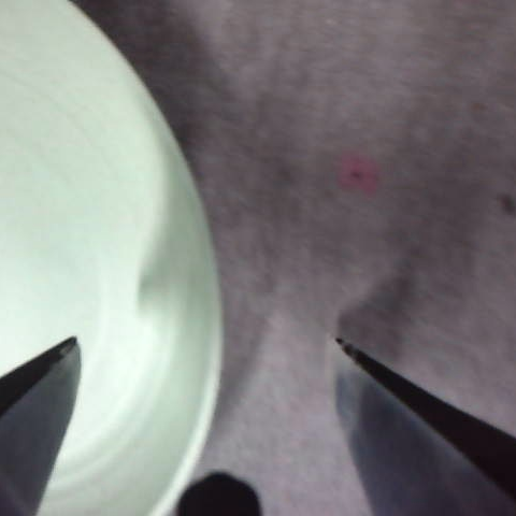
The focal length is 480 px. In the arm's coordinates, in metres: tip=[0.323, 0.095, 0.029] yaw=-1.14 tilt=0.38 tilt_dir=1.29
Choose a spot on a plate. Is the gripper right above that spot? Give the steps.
Plate: at (33, 217)
Where the gripper would land: (230, 331)
Offset right in the picture ~ -0.068 m
Offset up in the picture ~ 0.034 m
Picture right, in the arm's axes = (cos(yaw), sin(yaw)) = (cos(-1.14), sin(-1.14)) = (0.418, -0.909)
Picture up, in the arm's axes = (-sin(yaw), cos(yaw)) = (0.909, 0.418)
Move = offset right * picture right + offset up * picture up = -0.068 * (0.418, -0.909) + 0.034 * (0.909, 0.418) = (0.002, 0.076) m
Goal = tip + move = (0.323, 0.095) + (0.002, 0.076) = (0.325, 0.171) m
Length of the move = sqrt(0.002**2 + 0.076**2) = 0.076 m
Lined up (within 0.02 m)? 0.076 >= 0.02, so no
